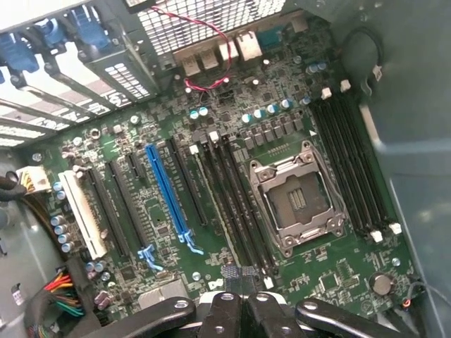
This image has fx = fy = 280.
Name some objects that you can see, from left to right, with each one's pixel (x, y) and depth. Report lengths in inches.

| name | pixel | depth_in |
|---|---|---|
| multicolored wire bundle | [25, 179] | 9.4 |
| black cable | [42, 216] | 10.3 |
| multicolored wire bundle | [61, 286] | 9.3 |
| green motherboard | [167, 182] | 10.4 |
| red wire | [213, 85] | 10.7 |
| black cable | [373, 36] | 8.7 |
| black cable | [414, 284] | 10.8 |

